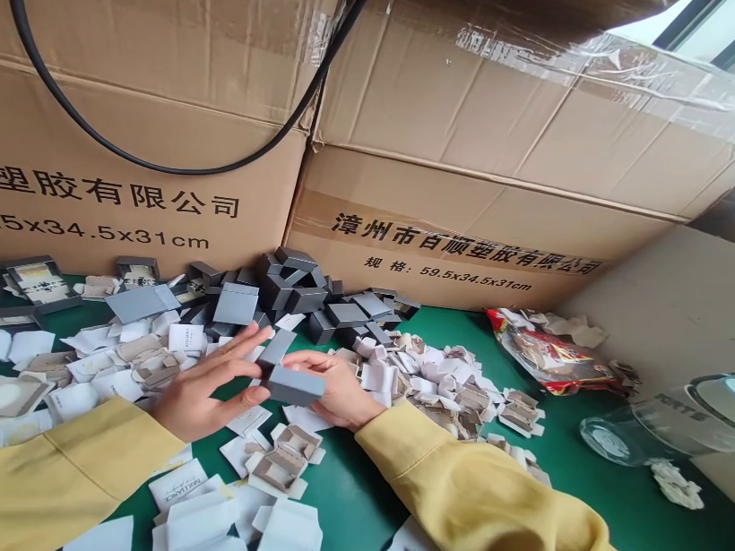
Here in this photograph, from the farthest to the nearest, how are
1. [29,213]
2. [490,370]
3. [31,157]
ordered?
[490,370], [29,213], [31,157]

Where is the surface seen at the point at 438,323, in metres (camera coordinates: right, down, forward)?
(0.134, 0.126, 0.582)

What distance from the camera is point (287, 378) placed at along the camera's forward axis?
0.751 ft

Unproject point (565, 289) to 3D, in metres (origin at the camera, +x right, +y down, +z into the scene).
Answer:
(0.373, 0.039, 0.623)

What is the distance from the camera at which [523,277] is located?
57.1cm

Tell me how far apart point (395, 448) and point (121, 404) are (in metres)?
0.25

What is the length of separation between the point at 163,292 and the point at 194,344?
0.10m

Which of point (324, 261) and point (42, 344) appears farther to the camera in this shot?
point (324, 261)

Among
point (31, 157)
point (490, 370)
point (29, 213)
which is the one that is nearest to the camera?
point (31, 157)

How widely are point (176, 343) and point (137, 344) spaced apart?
4.1 centimetres

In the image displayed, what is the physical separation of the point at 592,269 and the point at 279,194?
56.5 cm

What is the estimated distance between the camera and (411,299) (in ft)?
1.81

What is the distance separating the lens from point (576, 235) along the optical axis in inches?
19.80

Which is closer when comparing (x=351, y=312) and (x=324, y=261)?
(x=351, y=312)

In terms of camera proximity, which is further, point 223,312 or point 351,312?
point 351,312

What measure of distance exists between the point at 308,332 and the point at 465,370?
239 millimetres

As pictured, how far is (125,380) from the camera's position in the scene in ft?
0.77

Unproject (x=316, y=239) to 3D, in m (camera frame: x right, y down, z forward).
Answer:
(-0.080, -0.072, 0.435)

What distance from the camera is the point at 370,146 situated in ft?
1.12

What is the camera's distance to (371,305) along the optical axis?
443 millimetres

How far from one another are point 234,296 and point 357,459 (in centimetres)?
26.7

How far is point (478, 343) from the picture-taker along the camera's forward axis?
558mm

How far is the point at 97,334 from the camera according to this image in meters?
0.27
